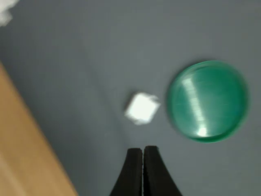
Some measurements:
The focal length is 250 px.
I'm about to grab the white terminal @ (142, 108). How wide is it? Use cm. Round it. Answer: 3 centimeters
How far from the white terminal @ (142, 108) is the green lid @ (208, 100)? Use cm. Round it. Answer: 7 centimeters
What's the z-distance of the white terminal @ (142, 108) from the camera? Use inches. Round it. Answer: 9 inches
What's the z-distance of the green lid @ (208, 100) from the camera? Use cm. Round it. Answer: 26 centimeters
